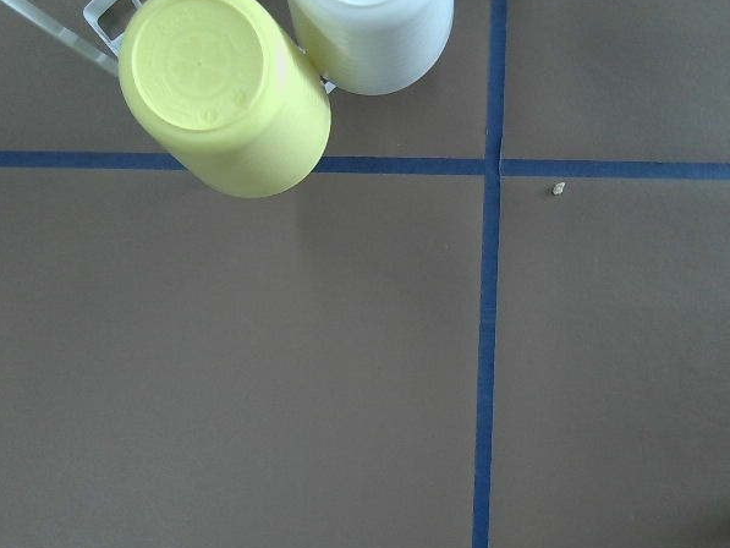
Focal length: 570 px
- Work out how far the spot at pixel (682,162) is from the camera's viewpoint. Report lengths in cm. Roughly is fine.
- Maybe 34 centimeters.
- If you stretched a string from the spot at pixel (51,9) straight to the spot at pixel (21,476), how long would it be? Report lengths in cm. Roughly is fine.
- approx 29 centimeters
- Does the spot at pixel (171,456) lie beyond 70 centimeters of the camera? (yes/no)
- no
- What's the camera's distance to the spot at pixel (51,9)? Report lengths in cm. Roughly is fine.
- Maybe 35 centimeters.
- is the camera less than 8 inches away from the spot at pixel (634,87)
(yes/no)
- no
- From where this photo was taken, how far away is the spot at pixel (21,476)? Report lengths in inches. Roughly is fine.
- Approximately 14 inches.
